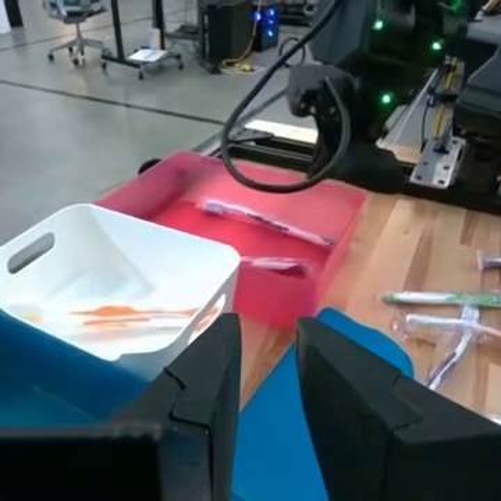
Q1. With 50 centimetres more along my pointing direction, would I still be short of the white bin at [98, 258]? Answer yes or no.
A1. No

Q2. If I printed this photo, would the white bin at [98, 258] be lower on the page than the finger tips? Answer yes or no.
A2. No

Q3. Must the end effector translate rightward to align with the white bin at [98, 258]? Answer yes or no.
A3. No

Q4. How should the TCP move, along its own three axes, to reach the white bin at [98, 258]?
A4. Left: 14.5 centimetres, down: 10.9 centimetres, forward: 34.3 centimetres

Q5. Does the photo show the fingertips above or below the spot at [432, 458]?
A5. Above

